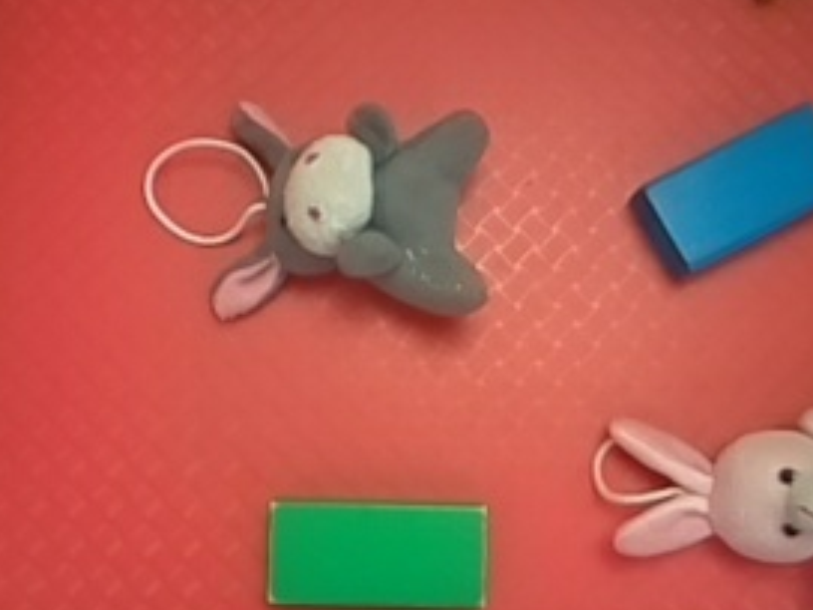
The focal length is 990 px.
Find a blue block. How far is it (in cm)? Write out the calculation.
Pixel: (745, 189)
Endpoints: (721, 144), (769, 237)
Apparent size = √((769 - 721)² + (237 - 144)²) = 105 px
Actual size ≈ 3.1 cm
Depth = focal length · actual size / apparent size = 990 · 3.1 / 105 = 29.2 cm
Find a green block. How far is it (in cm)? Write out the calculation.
Pixel: (375, 551)
Endpoints: (271, 553), (486, 560)
Apparent size = √((486 - 271)² + (560 - 553)²) = 215 px
Actual size ≈ 6.0 cm
Depth = focal length · actual size / apparent size = 990 · 6.0 / 215 = 27.6 cm
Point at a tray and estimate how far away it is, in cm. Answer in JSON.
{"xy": [100, 545], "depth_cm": 28.7}
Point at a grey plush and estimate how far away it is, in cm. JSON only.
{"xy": [369, 207], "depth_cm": 27.1}
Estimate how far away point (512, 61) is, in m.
0.307
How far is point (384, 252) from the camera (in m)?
0.267
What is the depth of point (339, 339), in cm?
29.4
